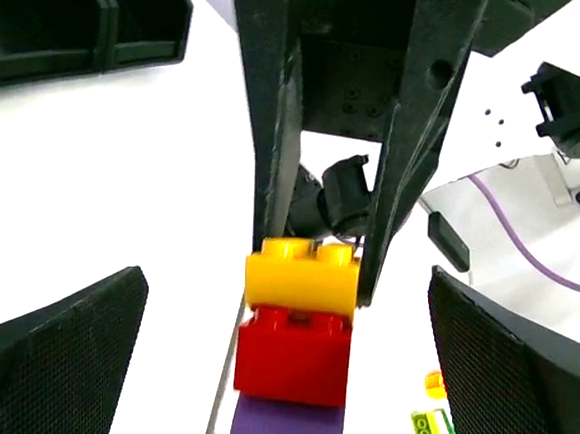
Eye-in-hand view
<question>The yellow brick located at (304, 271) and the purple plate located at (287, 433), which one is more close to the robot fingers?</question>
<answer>yellow brick</answer>
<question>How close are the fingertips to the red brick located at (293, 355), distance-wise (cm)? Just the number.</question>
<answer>2.4</answer>
